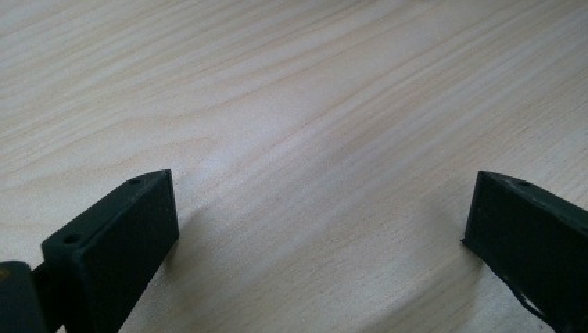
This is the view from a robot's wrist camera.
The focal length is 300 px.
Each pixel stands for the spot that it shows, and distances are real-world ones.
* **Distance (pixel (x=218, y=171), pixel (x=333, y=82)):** 0.059 m
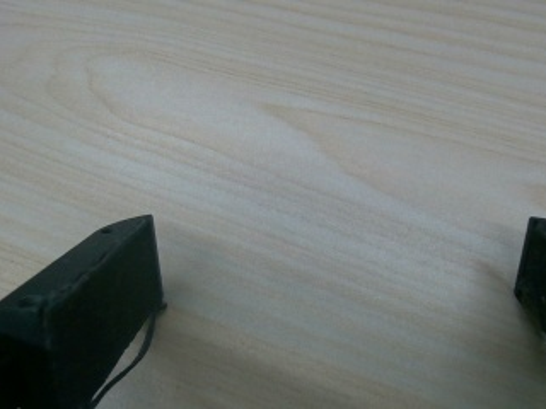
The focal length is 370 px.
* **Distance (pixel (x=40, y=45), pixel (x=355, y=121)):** 0.124 m
